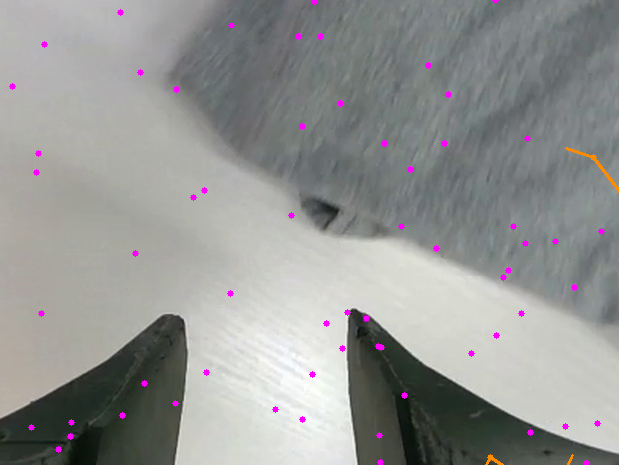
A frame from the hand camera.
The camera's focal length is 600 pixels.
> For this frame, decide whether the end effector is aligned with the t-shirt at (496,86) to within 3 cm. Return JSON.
{"value": false}
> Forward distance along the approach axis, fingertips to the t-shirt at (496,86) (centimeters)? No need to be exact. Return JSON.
{"value_cm": 9}
